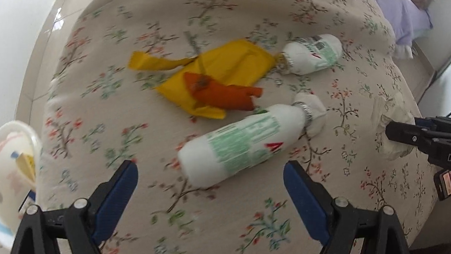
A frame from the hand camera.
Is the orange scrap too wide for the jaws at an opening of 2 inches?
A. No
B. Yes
A
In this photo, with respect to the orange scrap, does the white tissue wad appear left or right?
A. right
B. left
A
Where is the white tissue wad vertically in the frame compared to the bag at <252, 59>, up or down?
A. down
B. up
A
